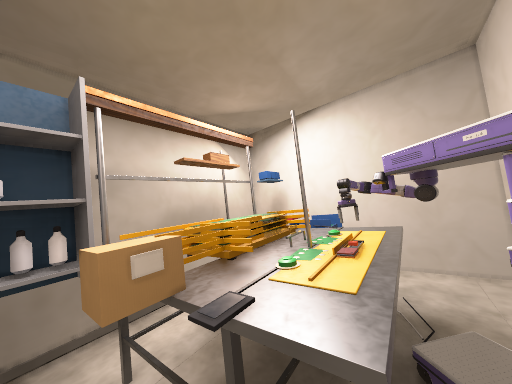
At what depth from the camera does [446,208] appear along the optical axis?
2.688 meters

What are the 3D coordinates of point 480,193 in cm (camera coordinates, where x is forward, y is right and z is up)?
(249.6, 284.2, -1.9)

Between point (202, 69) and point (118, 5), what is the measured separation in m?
0.934

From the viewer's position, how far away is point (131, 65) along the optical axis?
2202 mm

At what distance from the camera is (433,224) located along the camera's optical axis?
9.093ft

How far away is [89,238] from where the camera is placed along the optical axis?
133.1 centimetres

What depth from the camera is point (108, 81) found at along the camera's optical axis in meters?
2.411

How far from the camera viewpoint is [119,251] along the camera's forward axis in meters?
0.824

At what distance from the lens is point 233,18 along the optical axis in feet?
5.882

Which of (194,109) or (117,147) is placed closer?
(117,147)

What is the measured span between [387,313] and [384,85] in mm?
3578

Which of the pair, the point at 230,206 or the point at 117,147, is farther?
the point at 230,206

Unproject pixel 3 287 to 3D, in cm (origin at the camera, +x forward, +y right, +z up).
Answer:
(104.4, -133.8, -50.6)

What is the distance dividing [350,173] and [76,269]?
3614 mm

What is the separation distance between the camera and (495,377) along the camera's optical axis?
3.439 ft

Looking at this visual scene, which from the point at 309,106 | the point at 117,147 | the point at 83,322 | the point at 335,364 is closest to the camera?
the point at 335,364

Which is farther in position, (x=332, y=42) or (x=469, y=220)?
(x=469, y=220)

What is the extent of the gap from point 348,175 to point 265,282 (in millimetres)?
2984

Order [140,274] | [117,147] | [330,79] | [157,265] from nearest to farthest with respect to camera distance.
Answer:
[140,274] → [157,265] → [117,147] → [330,79]

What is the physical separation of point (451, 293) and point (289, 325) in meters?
2.732

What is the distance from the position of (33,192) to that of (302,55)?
2.859 m

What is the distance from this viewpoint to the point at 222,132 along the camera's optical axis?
9.056 ft

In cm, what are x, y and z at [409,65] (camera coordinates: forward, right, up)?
(278.8, 217.1, 178.9)
